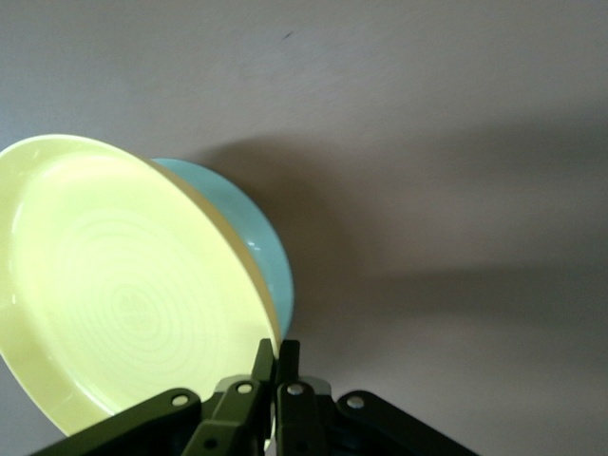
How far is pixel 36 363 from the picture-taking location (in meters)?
0.211

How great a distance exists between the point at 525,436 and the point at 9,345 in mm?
315

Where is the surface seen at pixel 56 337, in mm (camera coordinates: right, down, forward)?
(-146, 63, 212)

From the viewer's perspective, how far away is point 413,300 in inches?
8.88

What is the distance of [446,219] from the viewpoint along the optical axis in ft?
0.672

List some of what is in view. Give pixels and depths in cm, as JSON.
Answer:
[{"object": "green plate", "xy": [252, 234], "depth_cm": 23.6}, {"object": "yellow plate", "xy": [124, 295], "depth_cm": 18.7}]

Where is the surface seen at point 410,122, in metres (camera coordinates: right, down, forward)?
(0.055, -0.057, 0.195)

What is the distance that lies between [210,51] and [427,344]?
223 millimetres

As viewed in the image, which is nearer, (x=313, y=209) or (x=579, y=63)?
(x=579, y=63)

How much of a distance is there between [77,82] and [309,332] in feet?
0.772

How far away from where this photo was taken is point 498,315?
21.2 cm

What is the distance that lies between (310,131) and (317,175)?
26 mm

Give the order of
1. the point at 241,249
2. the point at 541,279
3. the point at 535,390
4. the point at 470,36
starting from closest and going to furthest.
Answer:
the point at 241,249 < the point at 470,36 < the point at 541,279 < the point at 535,390

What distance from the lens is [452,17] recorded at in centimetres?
17.4

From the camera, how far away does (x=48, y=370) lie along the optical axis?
21.3cm

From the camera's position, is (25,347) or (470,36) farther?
(25,347)

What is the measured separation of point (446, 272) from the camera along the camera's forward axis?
0.214 metres

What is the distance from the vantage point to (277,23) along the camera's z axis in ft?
0.653
